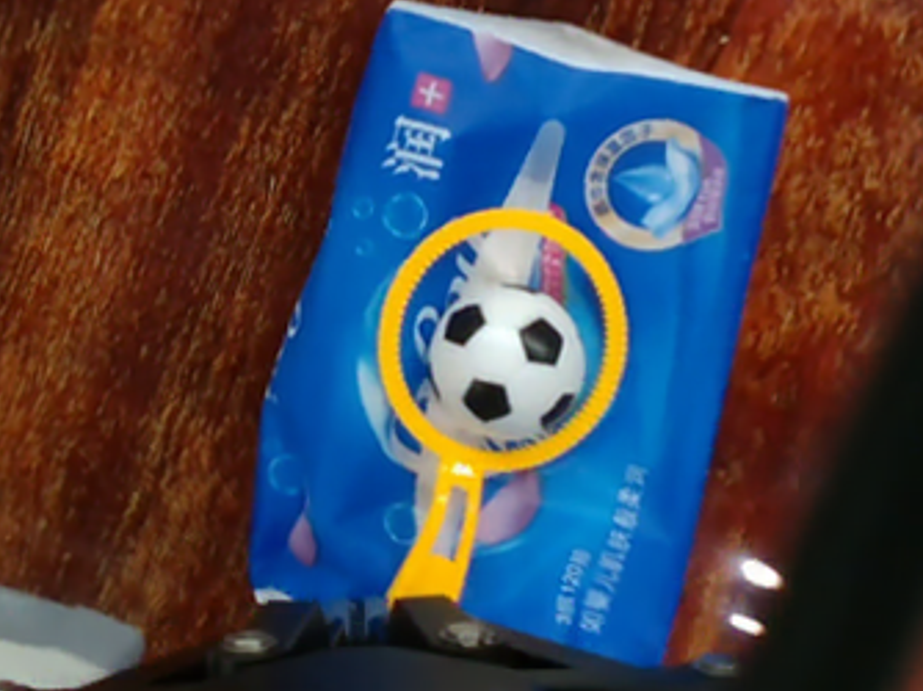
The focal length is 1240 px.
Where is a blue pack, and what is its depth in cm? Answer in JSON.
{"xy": [518, 114], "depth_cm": 28.7}
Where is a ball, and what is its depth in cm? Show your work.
Position in the image: (507, 346)
Endpoints: (429, 364), (584, 364)
Apparent span = 584 - 429 = 155 px
Real span ≈ 3.4 cm
Depth = focal length · real span / apparent span = 1240 · 3.4 / 155 = 27.2 cm
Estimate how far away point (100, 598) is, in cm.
33.0
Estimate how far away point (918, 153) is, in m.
0.326
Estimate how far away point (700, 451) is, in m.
0.290
